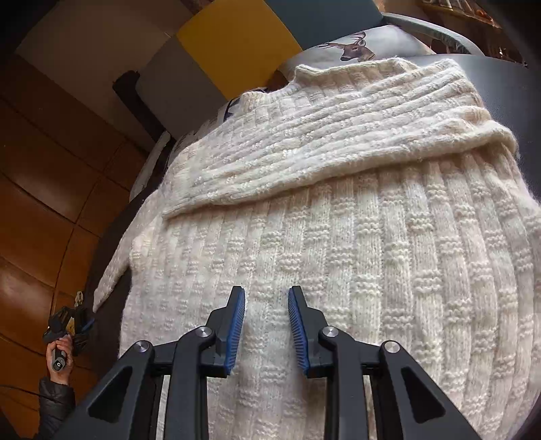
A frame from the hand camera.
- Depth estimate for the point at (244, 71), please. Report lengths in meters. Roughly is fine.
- 0.62 m
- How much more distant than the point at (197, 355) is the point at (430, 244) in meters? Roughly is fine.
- 0.02 m
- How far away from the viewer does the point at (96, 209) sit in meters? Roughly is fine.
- 0.95 m
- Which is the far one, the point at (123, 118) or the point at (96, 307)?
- The point at (123, 118)
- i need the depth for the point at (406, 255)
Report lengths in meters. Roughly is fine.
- 0.09 m
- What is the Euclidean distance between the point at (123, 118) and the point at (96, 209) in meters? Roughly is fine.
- 0.65 m
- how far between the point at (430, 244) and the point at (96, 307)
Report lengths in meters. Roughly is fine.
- 0.67 m
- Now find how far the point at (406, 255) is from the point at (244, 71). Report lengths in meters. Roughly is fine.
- 0.85 m
